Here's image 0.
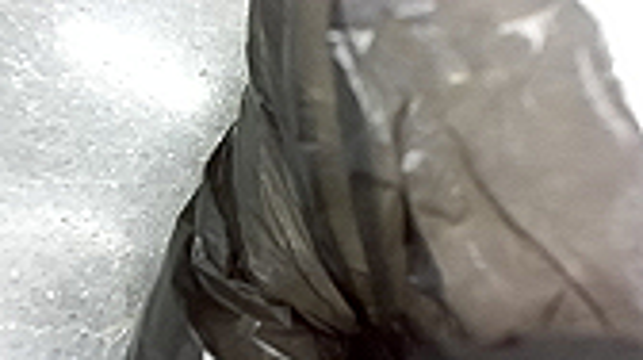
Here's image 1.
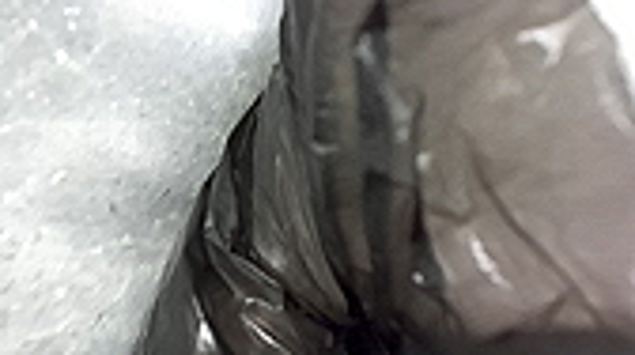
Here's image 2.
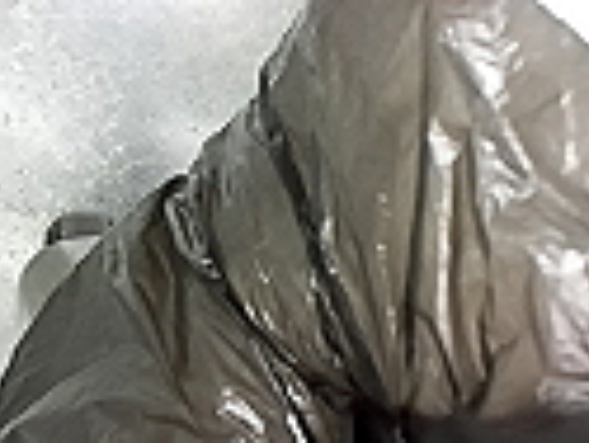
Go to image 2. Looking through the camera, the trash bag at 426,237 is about 11.5 centimeters away.
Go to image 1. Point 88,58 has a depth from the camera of 14.7 centimeters.
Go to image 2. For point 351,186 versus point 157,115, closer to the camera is point 351,186.
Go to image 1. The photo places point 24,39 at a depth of 13.8 centimeters.
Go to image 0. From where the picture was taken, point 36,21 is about 13.8 centimeters away.
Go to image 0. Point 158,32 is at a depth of 15.5 centimeters.
